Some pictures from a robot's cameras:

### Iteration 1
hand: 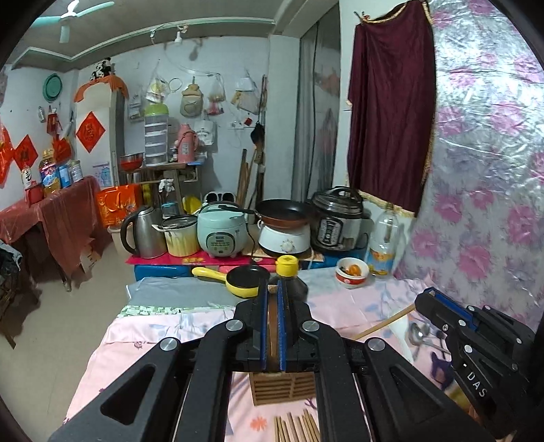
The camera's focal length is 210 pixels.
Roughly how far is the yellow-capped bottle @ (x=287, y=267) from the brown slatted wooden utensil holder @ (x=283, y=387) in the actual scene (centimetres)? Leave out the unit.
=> 21.4
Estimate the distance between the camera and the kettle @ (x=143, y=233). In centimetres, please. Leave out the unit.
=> 79.6
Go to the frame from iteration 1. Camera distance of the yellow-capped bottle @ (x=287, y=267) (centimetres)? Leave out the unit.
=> 31.8
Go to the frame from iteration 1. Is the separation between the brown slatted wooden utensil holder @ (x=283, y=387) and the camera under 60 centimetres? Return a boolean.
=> true

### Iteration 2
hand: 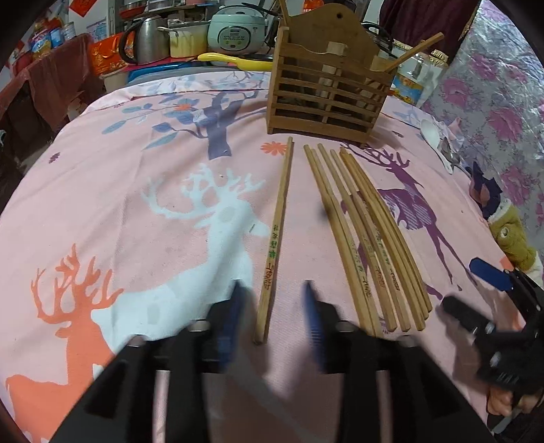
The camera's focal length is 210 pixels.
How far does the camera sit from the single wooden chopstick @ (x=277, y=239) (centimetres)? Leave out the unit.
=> 15.1
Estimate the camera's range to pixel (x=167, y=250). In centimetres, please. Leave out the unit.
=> 13.1
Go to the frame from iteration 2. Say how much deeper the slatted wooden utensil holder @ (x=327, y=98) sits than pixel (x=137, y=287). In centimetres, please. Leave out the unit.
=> 11.0

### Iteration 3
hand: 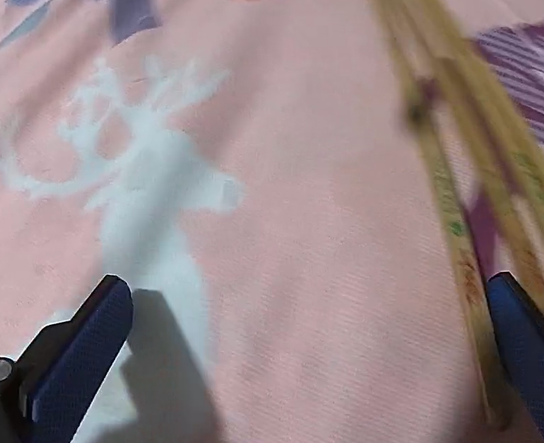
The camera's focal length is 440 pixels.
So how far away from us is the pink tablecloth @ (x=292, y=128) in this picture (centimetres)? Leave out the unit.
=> 14.3
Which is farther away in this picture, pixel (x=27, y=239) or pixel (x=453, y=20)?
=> pixel (x=453, y=20)
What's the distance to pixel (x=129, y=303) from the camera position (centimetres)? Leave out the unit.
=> 11.8
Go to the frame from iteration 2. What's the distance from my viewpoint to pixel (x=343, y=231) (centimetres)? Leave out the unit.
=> 16.3
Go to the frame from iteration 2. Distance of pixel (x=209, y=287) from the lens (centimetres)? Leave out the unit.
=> 12.2

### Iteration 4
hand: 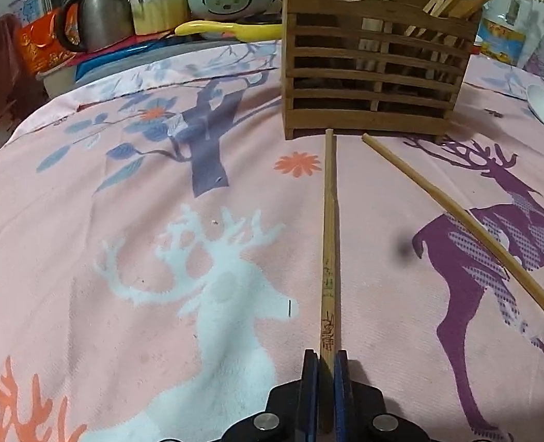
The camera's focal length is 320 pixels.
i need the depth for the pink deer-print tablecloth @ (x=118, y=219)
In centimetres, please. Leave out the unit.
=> 18.3
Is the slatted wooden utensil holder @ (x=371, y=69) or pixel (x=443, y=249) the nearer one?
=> pixel (x=443, y=249)
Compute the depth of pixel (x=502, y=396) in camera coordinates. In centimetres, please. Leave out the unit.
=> 9.7
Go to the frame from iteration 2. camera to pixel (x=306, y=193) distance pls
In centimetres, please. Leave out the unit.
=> 18.6
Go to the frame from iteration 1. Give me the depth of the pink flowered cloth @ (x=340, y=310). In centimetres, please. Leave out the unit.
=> 55.0
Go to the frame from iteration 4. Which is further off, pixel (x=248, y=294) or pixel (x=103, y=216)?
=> pixel (x=103, y=216)
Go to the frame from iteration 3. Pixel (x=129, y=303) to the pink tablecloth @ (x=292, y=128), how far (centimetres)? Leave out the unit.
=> 7.6
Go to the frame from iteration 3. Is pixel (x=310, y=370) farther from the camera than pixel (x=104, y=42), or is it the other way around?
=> pixel (x=104, y=42)
